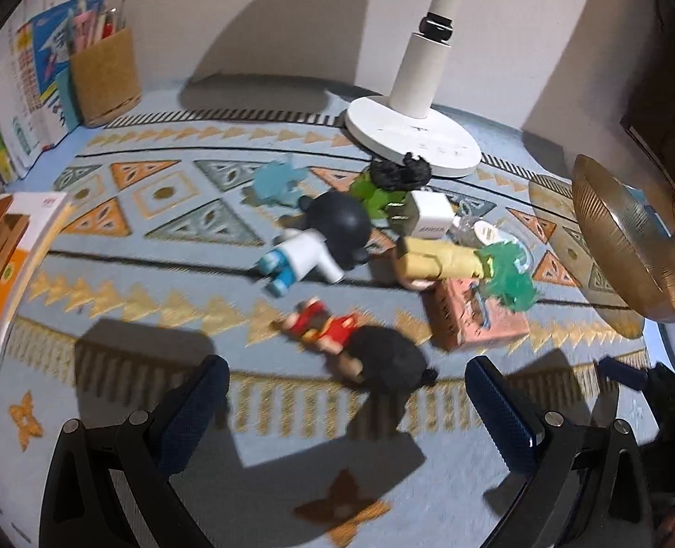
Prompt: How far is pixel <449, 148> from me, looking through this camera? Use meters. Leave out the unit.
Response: 0.256

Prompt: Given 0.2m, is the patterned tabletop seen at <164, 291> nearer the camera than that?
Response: yes

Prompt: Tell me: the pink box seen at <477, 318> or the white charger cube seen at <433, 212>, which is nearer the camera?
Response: pink box

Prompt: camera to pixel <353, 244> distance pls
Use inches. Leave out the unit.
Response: 6.2

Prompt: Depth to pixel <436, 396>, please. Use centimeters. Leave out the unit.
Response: 13.5

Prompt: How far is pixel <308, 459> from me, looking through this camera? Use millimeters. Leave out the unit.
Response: 110

